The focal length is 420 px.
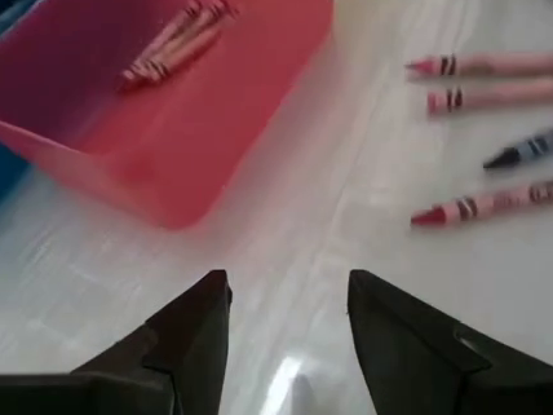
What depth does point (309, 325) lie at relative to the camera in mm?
159

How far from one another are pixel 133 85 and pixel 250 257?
145 mm

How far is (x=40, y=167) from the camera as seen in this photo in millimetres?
226

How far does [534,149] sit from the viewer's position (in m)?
0.179

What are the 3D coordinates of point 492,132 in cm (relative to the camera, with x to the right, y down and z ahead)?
(9.5, -3.3, 19.1)

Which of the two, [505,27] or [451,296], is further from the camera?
[505,27]

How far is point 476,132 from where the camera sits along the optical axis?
193mm

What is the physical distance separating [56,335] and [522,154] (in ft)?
0.701

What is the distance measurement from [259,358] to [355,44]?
0.179 m

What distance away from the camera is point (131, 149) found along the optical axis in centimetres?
16.2

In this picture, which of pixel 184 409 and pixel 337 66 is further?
pixel 337 66

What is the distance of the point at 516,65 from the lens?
204 mm

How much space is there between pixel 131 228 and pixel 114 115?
0.083 m

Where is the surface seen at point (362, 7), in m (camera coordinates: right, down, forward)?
(0.051, -0.121, 0.259)

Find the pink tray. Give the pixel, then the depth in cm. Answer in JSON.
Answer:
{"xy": [220, 123], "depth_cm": 20.3}

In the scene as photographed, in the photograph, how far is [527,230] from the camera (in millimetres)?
165

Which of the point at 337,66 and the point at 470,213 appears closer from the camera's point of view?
the point at 470,213

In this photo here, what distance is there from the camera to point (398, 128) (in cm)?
20.3
